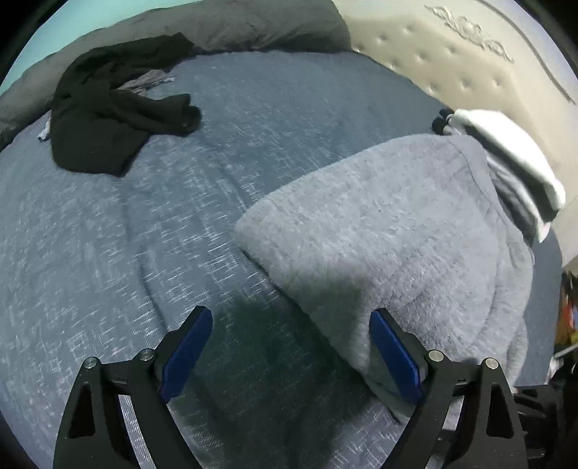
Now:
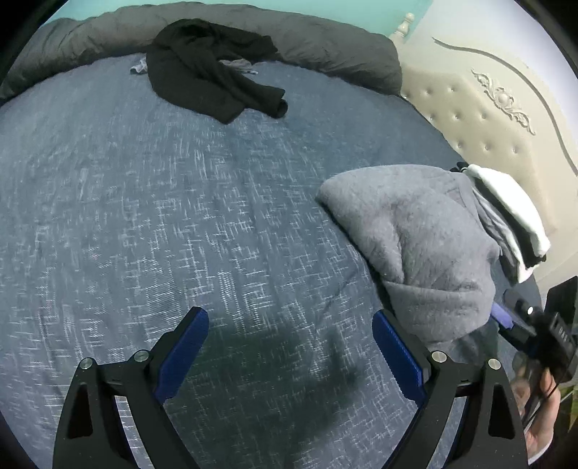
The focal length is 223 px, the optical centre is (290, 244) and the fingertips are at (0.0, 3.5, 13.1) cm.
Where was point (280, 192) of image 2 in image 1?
[194, 270]
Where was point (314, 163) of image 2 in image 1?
[243, 190]
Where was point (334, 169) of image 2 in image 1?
[276, 184]
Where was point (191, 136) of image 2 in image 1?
[82, 220]
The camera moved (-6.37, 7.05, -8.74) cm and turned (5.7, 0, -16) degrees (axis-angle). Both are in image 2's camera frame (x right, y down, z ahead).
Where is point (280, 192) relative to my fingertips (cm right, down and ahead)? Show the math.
Match in image 1: (194, 270)
Lens distortion: small
Without the rotation = (194, 270) rotated by (-5.7, 0, 16) degrees = (186, 265)
Disparity in x = 186 − 280 = -94 px
Pixels from centre = 186 − 290 = -104 px
Depth = (focal length × move right − pixels from centre × move ahead) ÷ disparity = (223 × (-6.37) − (-104) × (-8.74)) ÷ (-94) = (-1420.51 − 908.96) ÷ (-94) = -2329.47 ÷ (-94) = 24.8 cm
Right of the camera ≈ -1.2 cm
Down from the camera ≈ -6.0 cm
From the fingertips = (right, down, depth) − fingertips = (-1.2, -6.0, 24.8) − (0.0, 3.5, 13.1) = (-1.2, -9.5, 11.7) cm
Is that point where the fingertips would close? no
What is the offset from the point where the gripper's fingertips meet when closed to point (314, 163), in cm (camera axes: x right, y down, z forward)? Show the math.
Match in image 1: (243, 190)
Lens distortion: small
Without the rotation = (243, 190) rotated by (-5.7, 0, 16) degrees = (257, 202)
Disparity in x = 257 − 314 = -57 px
Pixels from centre = 257 − 290 = -33 px
Depth = (focal length × move right − pixels from centre × move ahead) ÷ disparity = (223 × (-6.37) − (-33) × (-8.74)) ÷ (-57) = (-1420.51 − 288.42) ÷ (-57) = -1708.93 ÷ (-57) = 30.0 cm
Right of the camera ≈ 3.4 cm
Down from the camera ≈ -11.5 cm
From the fingertips = (right, down, depth) − fingertips = (3.4, -11.5, 30.0) − (0.0, 3.5, 13.1) = (3.4, -15.0, 16.9) cm
Is that point where the fingertips would close? no
